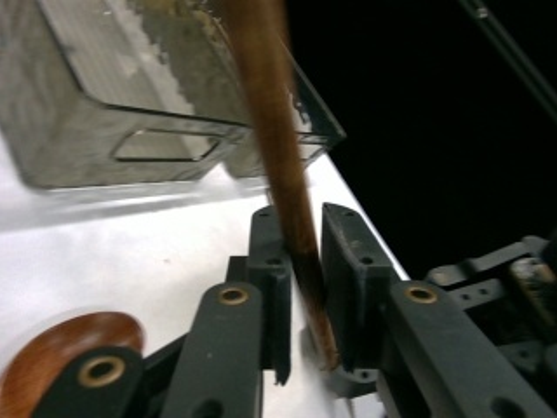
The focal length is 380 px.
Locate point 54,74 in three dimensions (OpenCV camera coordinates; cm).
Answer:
(-10.9, -6.6, 18.1)

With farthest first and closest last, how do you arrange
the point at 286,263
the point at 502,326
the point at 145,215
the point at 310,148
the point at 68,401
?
the point at 310,148
the point at 145,215
the point at 502,326
the point at 286,263
the point at 68,401

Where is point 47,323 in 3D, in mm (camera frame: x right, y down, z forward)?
(-112, 56, 180)

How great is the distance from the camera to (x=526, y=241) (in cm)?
18.9

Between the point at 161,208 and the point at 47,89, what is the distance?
11.4 centimetres

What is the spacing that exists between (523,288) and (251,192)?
0.856ft

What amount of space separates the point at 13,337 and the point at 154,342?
0.072m

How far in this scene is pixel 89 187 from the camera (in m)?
0.240

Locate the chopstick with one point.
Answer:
[277, 131]

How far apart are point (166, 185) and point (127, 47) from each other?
160mm

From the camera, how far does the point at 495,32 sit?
39.27 inches

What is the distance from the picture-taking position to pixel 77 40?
309mm

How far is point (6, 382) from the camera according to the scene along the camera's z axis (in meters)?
0.147

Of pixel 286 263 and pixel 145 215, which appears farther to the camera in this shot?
pixel 145 215

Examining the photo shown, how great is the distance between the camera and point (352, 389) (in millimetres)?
151

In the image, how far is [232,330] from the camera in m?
0.060

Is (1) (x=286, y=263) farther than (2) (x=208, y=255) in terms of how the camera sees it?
No

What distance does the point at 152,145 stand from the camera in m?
0.239
